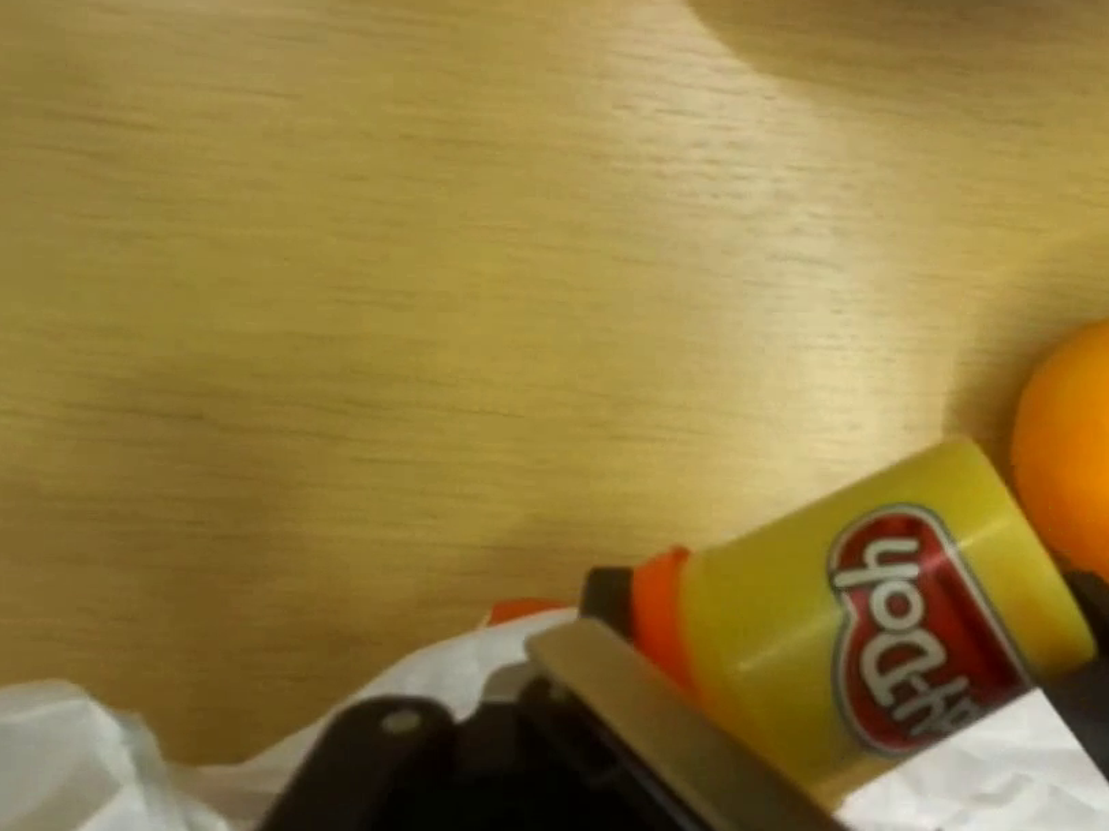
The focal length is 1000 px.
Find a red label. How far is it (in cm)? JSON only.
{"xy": [925, 631], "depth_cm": 13.4}
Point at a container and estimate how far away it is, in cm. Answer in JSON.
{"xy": [861, 621], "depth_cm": 13.6}
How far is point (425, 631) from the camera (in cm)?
26.5
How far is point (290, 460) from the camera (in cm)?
26.0
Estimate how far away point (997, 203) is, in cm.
28.5
